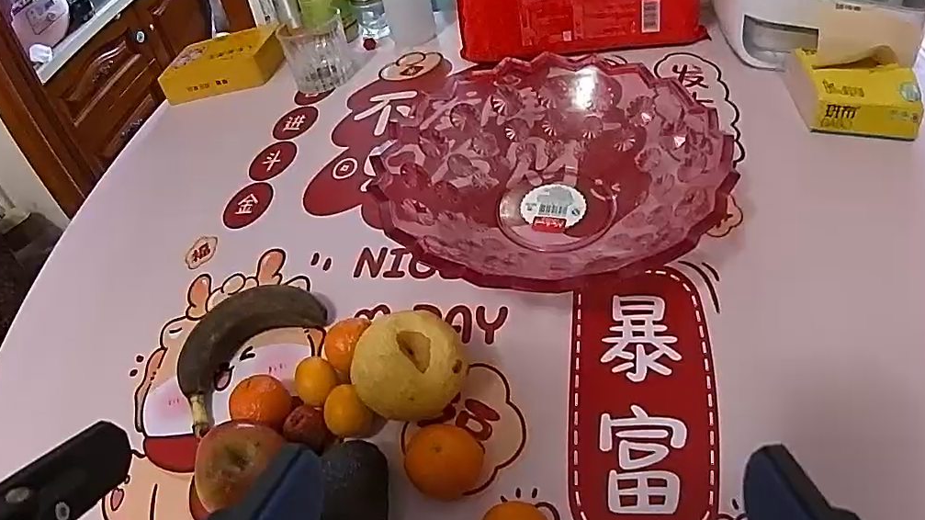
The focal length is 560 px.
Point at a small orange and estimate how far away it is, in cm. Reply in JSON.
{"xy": [441, 457], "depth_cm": 30.4}
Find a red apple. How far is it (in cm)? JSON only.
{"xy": [237, 449], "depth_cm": 28.6}
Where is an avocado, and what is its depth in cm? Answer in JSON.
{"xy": [355, 470], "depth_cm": 29.4}
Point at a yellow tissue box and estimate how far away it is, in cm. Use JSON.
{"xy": [237, 60], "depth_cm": 62.6}
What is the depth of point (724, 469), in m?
0.320
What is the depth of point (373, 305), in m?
0.416
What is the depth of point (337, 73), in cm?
61.3
